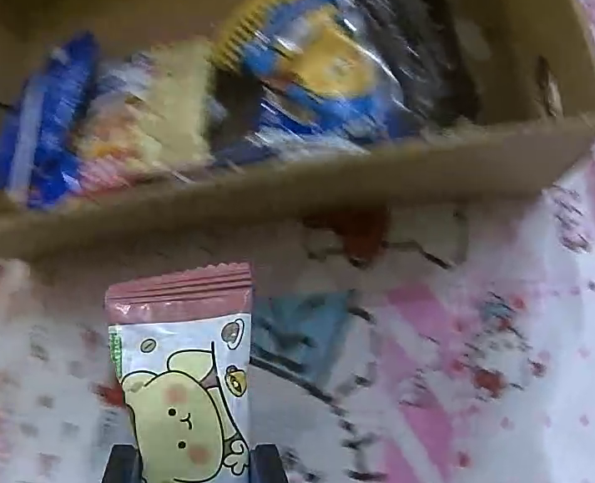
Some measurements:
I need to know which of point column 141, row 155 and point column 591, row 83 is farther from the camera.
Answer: point column 141, row 155
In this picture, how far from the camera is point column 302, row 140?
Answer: roughly 19.5 centimetres
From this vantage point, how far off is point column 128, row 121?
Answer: roughly 21.6 centimetres
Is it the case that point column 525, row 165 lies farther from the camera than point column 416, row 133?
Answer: no
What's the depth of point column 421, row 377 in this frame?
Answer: roughly 18.2 centimetres
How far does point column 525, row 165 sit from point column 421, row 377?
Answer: roughly 8.6 centimetres
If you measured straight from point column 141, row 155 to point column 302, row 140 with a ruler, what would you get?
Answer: roughly 6.6 centimetres
